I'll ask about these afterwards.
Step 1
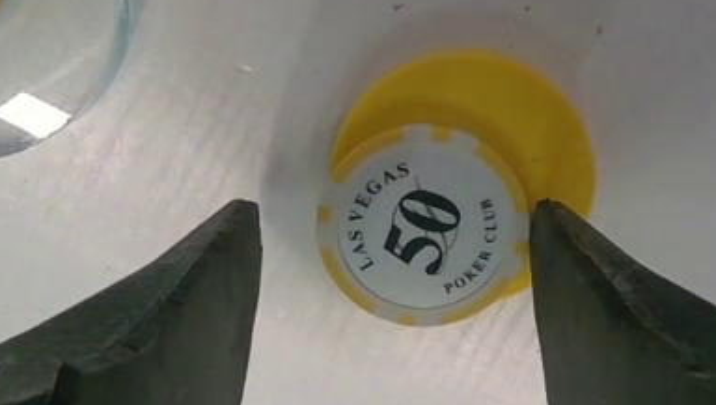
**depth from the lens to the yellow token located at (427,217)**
15 centimeters from the camera.

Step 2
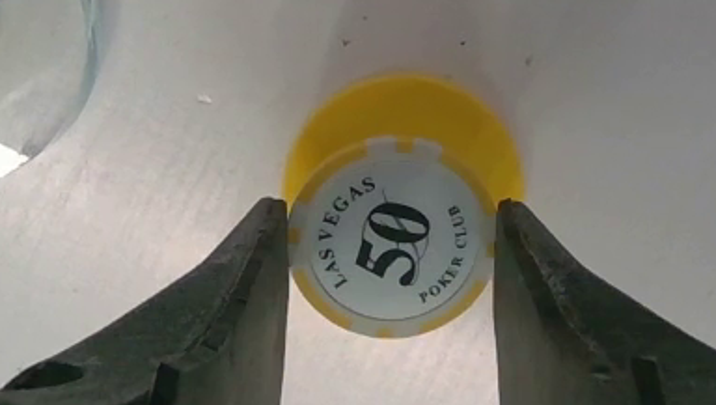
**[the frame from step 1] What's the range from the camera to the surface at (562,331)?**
12 centimeters.

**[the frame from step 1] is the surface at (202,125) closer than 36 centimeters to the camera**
Yes

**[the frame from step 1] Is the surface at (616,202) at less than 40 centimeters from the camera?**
Yes

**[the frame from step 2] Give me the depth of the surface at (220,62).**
Looks like 16 centimeters.

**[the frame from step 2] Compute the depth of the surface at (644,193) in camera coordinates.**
Its depth is about 17 centimeters.

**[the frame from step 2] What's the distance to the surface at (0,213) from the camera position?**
Close to 17 centimeters.

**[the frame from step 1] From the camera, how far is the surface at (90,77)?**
Around 15 centimeters.

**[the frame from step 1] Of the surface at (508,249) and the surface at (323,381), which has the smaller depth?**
The surface at (508,249) is closest.

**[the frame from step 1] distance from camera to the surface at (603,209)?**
Somewhere near 16 centimeters.

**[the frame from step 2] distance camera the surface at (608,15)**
Depth: 16 centimeters.

